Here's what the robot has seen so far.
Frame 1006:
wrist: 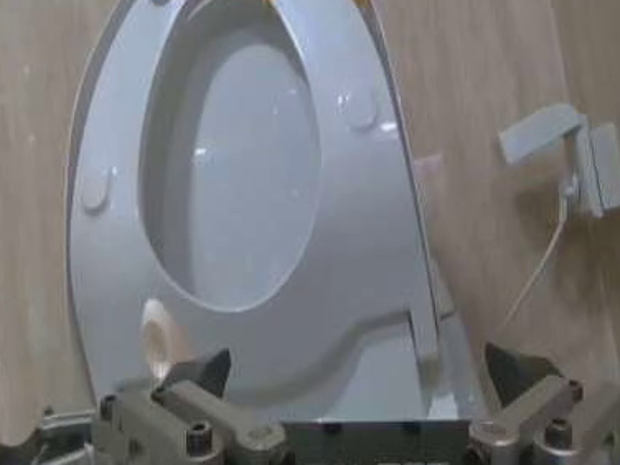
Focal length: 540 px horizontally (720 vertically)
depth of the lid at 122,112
Around 61.4 centimetres.
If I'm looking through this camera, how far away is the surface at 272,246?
Maybe 59.5 centimetres.
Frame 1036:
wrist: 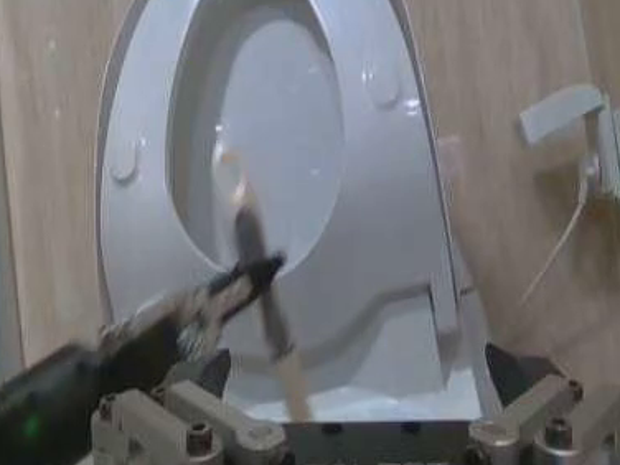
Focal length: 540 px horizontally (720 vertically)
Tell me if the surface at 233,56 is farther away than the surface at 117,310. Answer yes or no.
yes
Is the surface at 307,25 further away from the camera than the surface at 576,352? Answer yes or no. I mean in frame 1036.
no
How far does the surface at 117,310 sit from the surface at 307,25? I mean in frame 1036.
Around 33.2 centimetres, point to point.
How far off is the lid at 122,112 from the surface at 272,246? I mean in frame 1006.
About 20.7 centimetres, straight-line.
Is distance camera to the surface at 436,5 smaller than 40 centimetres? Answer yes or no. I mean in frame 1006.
no
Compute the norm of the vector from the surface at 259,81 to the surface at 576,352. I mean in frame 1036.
Around 53.7 centimetres.
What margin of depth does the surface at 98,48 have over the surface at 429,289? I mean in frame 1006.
16.2 centimetres farther.
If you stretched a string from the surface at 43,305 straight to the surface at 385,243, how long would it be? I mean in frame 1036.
They're about 71.3 centimetres apart.
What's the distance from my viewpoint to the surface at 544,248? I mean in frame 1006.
Approximately 78.5 centimetres.
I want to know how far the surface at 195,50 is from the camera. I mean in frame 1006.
Roughly 65.7 centimetres from the viewpoint.
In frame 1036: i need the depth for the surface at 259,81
The depth is 66.2 centimetres.
